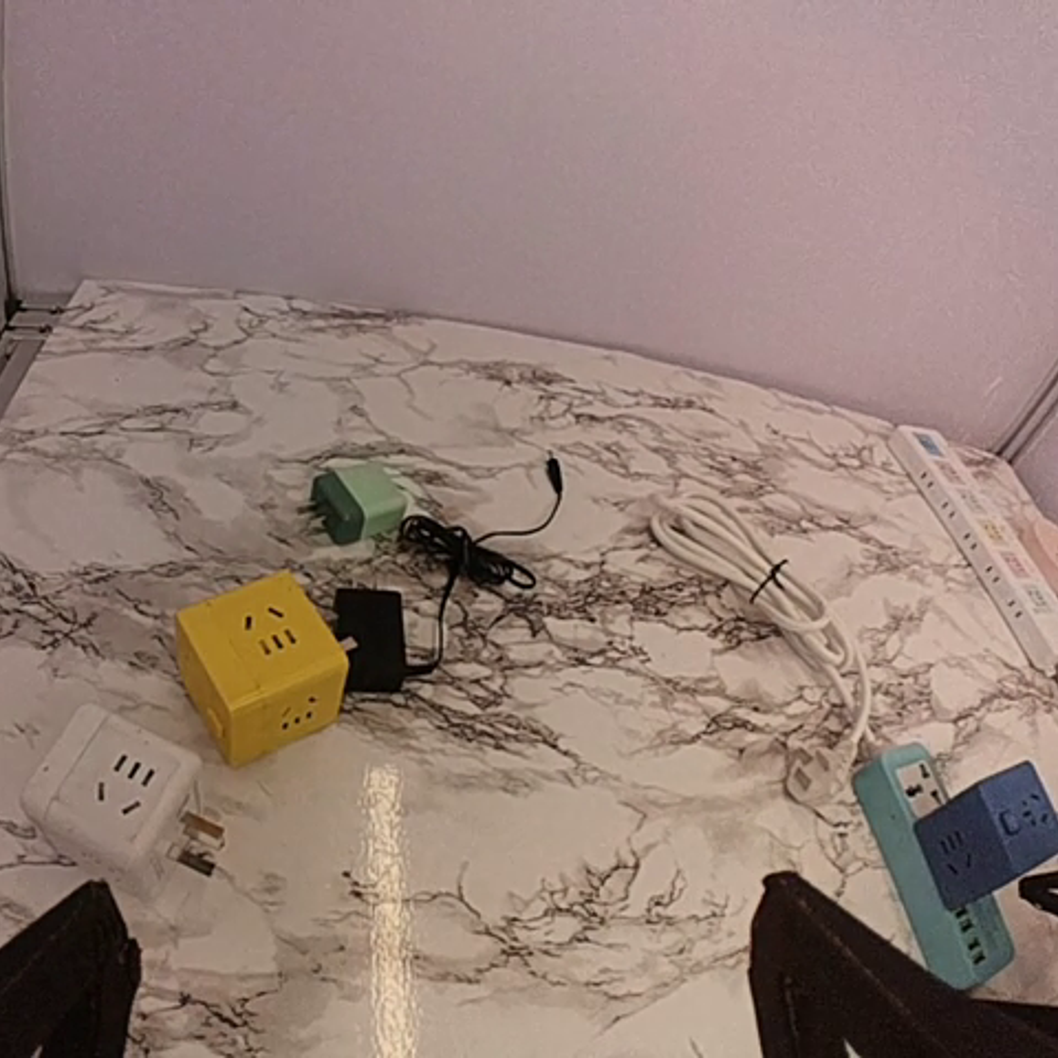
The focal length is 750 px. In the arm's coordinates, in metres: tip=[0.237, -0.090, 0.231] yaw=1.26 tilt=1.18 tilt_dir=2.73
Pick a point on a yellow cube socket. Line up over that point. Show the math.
Yellow cube socket: pixel (265, 666)
Spot straight below the gripper: (315, 1038)
Error right in the picture: about -0.035 m
Error up in the picture: about 0.146 m
Picture right, in the arm's axes = (cos(yaw), sin(yaw)) = (cos(1.26), sin(1.26)) = (0.306, 0.952)
Picture up, in the arm's axes = (-sin(yaw), cos(yaw)) = (-0.952, 0.306)
Move = error right * picture right + error up * picture up = -0.035 * (0.306, 0.952) + 0.146 * (-0.952, 0.306) = (-0.150, 0.011) m
Target = tip + move = (0.237, -0.090) + (-0.150, 0.011) = (0.087, -0.079) m
Distance to move = sqrt((-0.150)^2 + 0.011^2) = 0.150 m
Lined up before moving (within 0.02 m)? 0.150 >= 0.02, so no
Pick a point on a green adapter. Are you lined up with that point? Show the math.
Green adapter: pixel (358, 501)
Spot straight below the gripper: (315, 1038)
Error right in the picture: about 0.000 m
Error up in the picture: about 0.285 m
Picture right, in the arm's axes = (cos(yaw), sin(yaw)) = (cos(1.26), sin(1.26)) = (0.306, 0.952)
Picture up, in the arm's axes = (-sin(yaw), cos(yaw)) = (-0.952, 0.306)
Move = error right * picture right + error up * picture up = 0.000 * (0.306, 0.952) + 0.285 * (-0.952, 0.306) = (-0.271, 0.087) m
Target = tip + move = (0.237, -0.090) + (-0.271, 0.087) = (-0.034, -0.003) m
Distance to move = sqrt((-0.271)^2 + 0.087^2) = 0.285 m
Lined up (within 0.02 m)? 0.285 >= 0.02, so no
